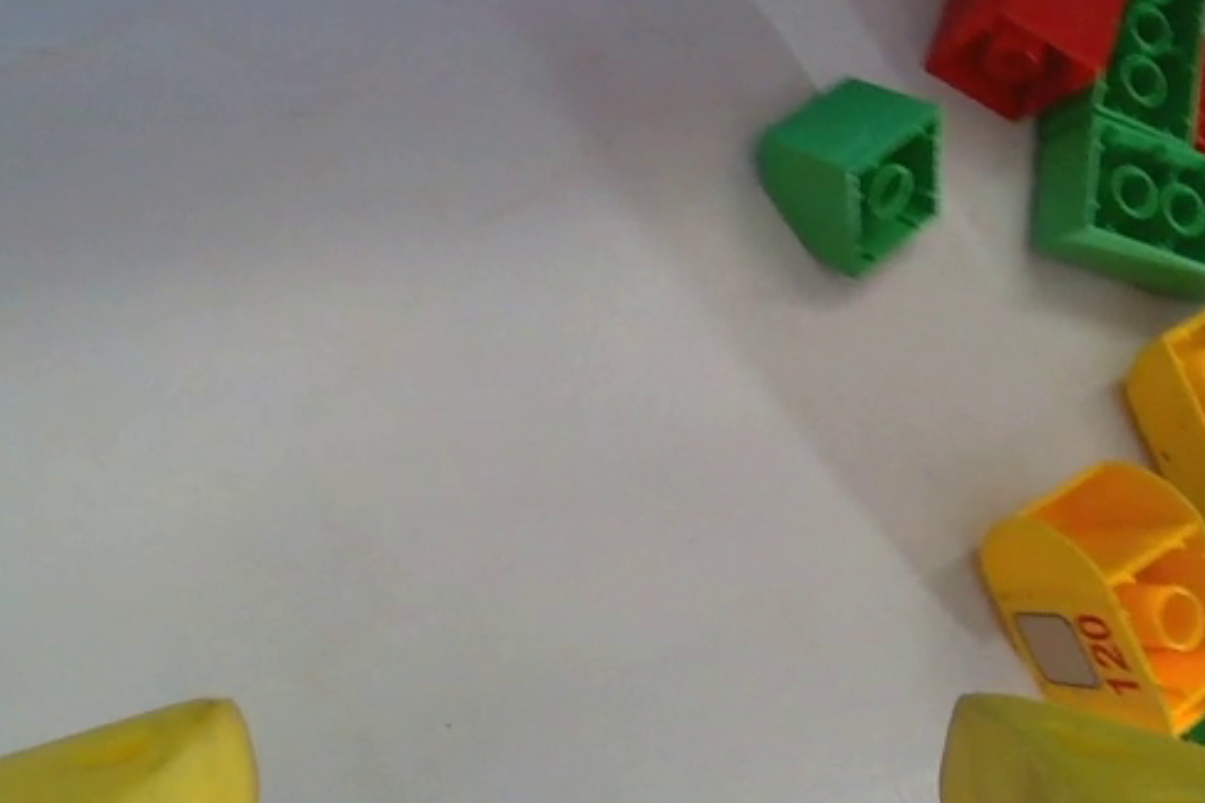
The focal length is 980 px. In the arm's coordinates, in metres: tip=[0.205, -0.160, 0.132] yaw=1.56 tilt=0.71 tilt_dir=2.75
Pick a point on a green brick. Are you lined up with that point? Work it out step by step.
Green brick: at (846, 164)
Spot straight below the gripper: (429, 661)
Error right in the image: about 0.085 m
Error up in the image: about 0.104 m
Image right, in the arm's axes = (cos(yaw), sin(yaw)) = (cos(1.56), sin(1.56)) = (0.011, 1.000)
Image up, in the arm's axes = (-sin(yaw), cos(yaw)) = (-1.000, 0.011)
Move = error right * image right + error up * image up = 0.085 * (0.011, 1.000) + 0.104 * (-1.000, 0.011) = (-0.103, 0.086) m
Target = tip + move = (0.205, -0.160) + (-0.103, 0.086) = (0.102, -0.074) m
Length of the move = sqrt((-0.103)^2 + 0.086^2) = 0.134 m
Lined up (within 0.02 m)? 0.134 >= 0.02, so no
